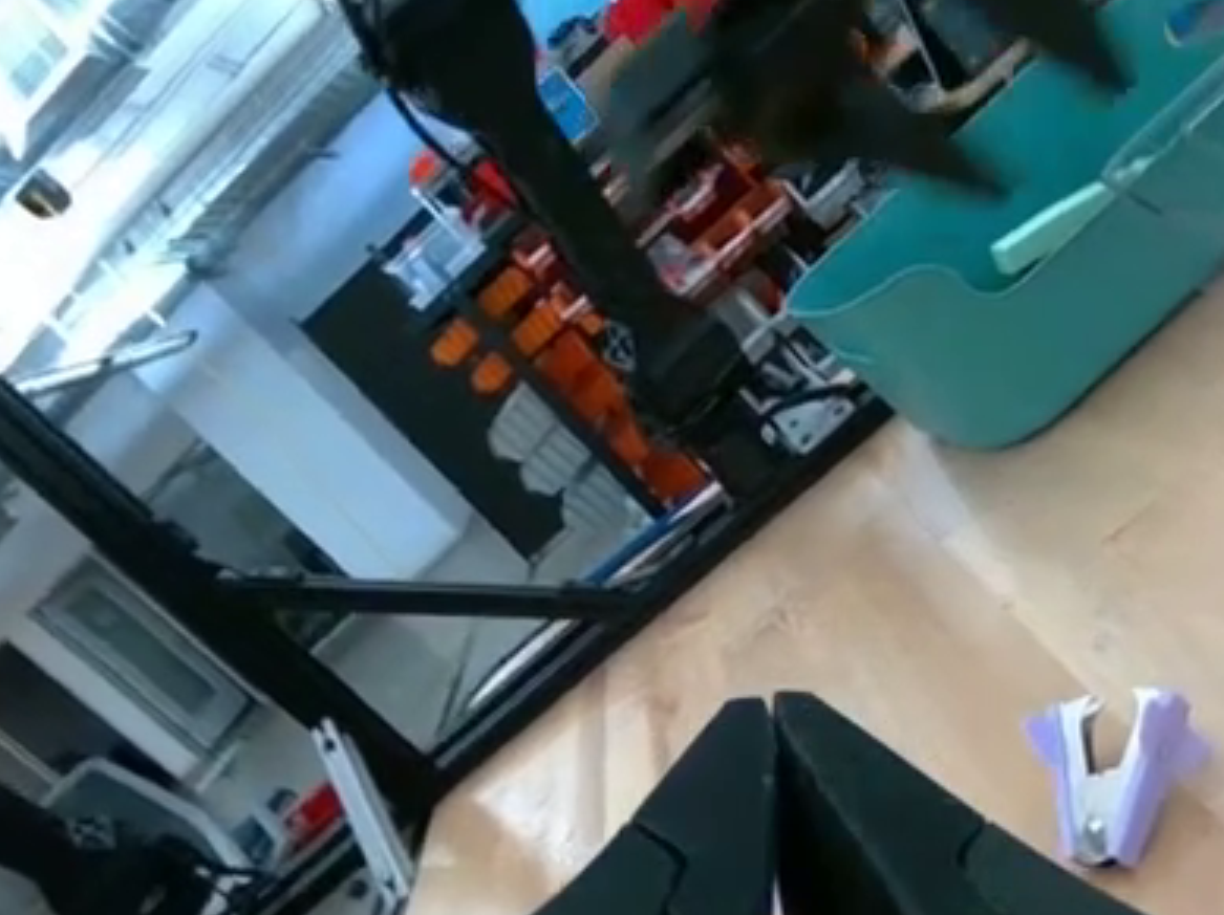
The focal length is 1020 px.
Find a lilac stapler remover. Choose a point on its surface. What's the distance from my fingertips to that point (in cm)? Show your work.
Where the fingertips would meet: at (766, 736), depth ≈ 10.9 cm
Lilac stapler remover: at (1112, 800), depth ≈ 29.8 cm
Forward = object depth - fingertip depth = 29.8 - 10.9 = 18.9 cm
Right of the fingertips ≈ 12.0 cm
Down from the fingertips ≈ 5.1 cm
Distance = sqrt(forward^2 + right^2 + down^2) = sqrt(18.9^2 + 12.0^2 + 5.1^2) = 23.0 cm
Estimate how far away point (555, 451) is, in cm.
292.5
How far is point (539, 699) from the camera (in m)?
0.78
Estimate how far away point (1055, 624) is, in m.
0.41
